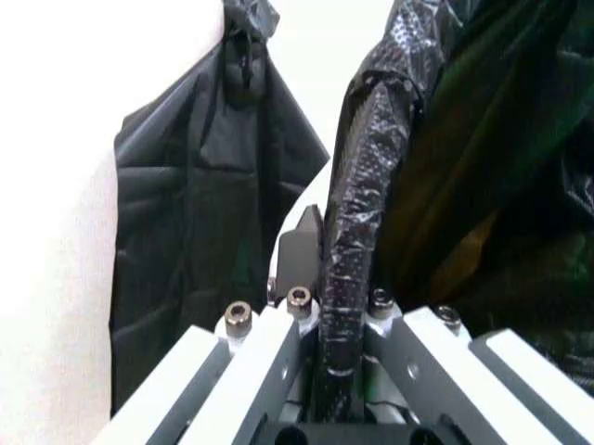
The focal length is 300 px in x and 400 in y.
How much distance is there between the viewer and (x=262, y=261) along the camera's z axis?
433 mm

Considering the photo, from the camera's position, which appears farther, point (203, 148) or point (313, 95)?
point (313, 95)

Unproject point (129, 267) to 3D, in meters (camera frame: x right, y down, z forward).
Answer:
(-0.166, 0.031, 0.300)

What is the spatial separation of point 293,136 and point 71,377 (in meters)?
0.335

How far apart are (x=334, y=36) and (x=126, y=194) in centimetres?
34.4

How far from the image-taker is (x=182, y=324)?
376 mm

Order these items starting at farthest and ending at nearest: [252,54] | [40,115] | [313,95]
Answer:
[313,95] → [252,54] → [40,115]

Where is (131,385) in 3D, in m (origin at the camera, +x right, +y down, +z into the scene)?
(-0.177, 0.129, 0.322)

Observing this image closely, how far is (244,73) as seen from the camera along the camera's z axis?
1.207 feet

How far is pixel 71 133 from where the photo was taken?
30.7 cm

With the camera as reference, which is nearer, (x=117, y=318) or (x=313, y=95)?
(x=117, y=318)

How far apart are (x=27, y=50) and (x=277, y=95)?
0.253 meters

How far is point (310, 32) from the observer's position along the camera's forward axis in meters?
0.437

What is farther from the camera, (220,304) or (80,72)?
(220,304)

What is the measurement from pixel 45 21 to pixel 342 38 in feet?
1.215

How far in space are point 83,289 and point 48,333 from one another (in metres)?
0.046

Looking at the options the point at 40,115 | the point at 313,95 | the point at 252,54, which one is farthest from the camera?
the point at 313,95

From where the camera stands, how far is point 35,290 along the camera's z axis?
308mm

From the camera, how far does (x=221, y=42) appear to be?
356mm

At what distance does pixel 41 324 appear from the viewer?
0.314 metres

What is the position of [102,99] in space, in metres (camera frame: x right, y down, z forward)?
(-0.205, -0.101, 0.317)

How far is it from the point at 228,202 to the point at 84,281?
17.4cm

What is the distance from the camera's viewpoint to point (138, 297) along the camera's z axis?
1.040ft
